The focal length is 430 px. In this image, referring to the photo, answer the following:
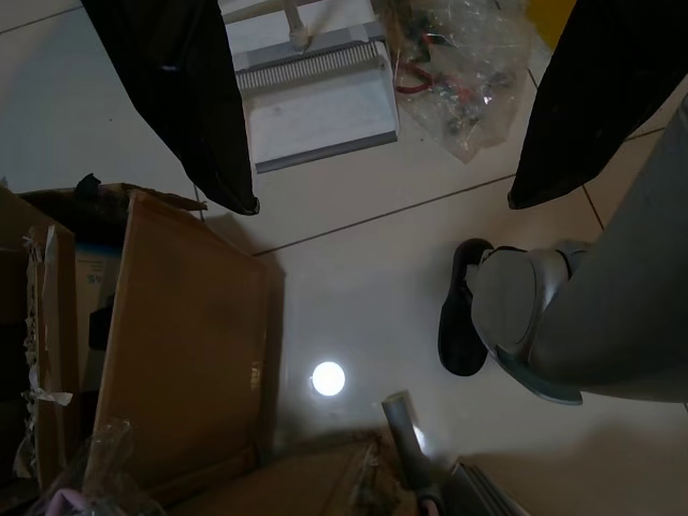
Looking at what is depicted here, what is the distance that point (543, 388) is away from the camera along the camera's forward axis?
10.94 inches

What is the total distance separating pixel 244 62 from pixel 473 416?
23.04 inches

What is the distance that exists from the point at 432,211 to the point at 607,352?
1.438 feet

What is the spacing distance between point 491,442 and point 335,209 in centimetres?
40.0

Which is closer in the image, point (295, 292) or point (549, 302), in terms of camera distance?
point (549, 302)

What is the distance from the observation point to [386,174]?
0.629 m

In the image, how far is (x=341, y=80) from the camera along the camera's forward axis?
0.618m

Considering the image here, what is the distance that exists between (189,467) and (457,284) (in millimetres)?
389

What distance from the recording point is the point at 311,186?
0.639m

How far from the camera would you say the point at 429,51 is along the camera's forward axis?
1.921 ft

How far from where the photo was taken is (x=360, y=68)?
1.958ft

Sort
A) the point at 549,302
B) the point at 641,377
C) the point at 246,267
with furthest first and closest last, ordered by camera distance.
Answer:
the point at 246,267, the point at 549,302, the point at 641,377

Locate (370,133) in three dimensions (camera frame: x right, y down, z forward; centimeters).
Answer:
(4.2, -19.5, 62.1)

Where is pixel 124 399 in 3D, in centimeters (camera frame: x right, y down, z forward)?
(-16.3, 9.9, 31.9)

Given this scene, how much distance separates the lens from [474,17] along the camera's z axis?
0.562 meters

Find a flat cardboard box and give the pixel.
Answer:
(184, 345)

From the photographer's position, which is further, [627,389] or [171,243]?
[171,243]

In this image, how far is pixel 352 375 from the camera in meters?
0.616
